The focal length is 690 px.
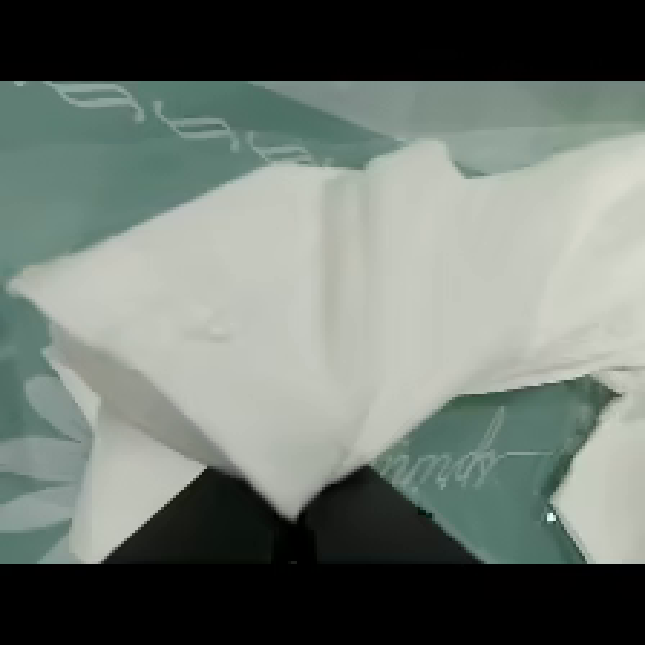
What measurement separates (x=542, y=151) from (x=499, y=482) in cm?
17.7

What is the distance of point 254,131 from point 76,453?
125 millimetres

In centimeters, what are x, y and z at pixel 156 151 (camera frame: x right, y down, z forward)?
(-4.6, -5.9, 22.2)

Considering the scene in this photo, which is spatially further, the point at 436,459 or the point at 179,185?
the point at 436,459

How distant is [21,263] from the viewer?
204mm

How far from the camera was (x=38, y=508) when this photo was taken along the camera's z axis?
0.728ft

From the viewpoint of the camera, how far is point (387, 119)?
0.278 m

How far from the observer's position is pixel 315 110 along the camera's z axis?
0.256 metres

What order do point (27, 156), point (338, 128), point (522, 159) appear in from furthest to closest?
point (522, 159) → point (338, 128) → point (27, 156)

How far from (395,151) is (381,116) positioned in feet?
0.051

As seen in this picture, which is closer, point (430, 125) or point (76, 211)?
point (76, 211)

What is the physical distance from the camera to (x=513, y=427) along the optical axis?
0.378 meters

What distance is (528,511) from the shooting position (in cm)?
40.6

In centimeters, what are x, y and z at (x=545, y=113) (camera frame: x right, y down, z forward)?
(12.0, -10.8, 33.9)

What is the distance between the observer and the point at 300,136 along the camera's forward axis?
10.02 inches

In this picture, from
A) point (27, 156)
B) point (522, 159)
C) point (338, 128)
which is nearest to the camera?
point (27, 156)

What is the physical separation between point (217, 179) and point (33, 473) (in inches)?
4.47

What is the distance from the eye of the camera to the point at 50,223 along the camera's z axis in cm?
20.7

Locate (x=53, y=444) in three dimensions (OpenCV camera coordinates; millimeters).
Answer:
(-79, 35, 220)

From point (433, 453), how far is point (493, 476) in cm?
5.7

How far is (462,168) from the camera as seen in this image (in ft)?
1.020

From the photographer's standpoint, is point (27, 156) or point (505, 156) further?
point (505, 156)

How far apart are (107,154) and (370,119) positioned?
0.109m
